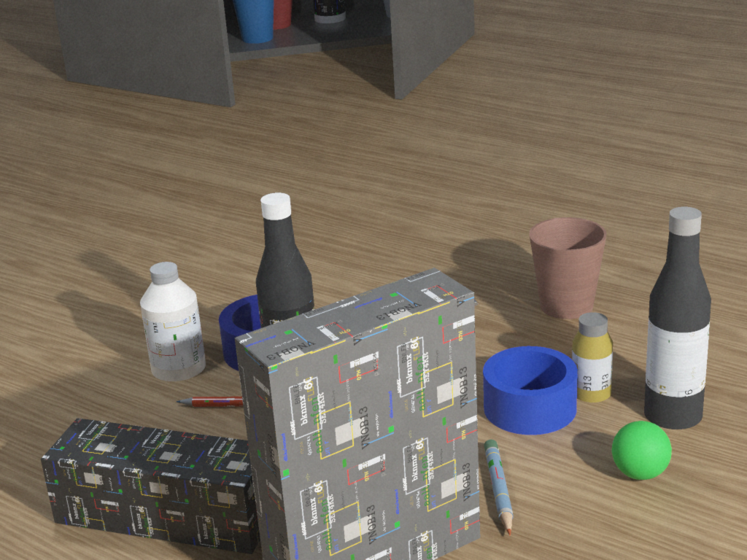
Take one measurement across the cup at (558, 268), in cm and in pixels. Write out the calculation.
Physical size ≈ 7.6 cm
Opposite edges: (535, 272), (600, 262)
Size in pixels = √((600 - 535)² + (272 - 262)²) = 66 px
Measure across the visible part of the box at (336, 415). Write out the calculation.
Physical size ≈ 20.6 cm
Opposite edges: (245, 418), (476, 412)
Size in pixels = √((476 - 245)² + (418 - 412)²) = 231 px
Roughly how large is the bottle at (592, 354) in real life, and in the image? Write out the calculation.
Physical size ≈ 9.7 cm
Opposite edges: (592, 312), (592, 402)
Size in pixels = 402 - 312 = 90 px
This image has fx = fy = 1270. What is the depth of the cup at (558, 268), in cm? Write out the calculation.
Distance from the camera = focal length × physical size / size in pixels = 1270 × 7.6 / 66 = 146.2 cm
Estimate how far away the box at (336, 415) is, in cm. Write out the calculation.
Distance from the camera = focal length × physical size / size in pixels = 1270 × 20.6 / 231 = 113.3 cm
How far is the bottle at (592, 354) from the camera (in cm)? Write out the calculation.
Distance from the camera = focal length × physical size / size in pixels = 1270 × 9.7 / 90 = 136.9 cm
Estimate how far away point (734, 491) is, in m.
1.205
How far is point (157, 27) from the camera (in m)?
2.244
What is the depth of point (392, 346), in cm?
101.9
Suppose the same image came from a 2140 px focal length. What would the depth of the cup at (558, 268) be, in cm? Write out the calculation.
Distance from the camera = focal length × physical size / size in pixels = 2140 × 7.6 / 66 = 246.4 cm
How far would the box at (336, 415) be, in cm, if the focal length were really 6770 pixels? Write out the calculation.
Distance from the camera = focal length × physical size / size in pixels = 6770 × 20.6 / 231 = 603.7 cm
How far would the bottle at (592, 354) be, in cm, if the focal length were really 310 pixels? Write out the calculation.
Distance from the camera = focal length × physical size / size in pixels = 310 × 9.7 / 90 = 33.4 cm
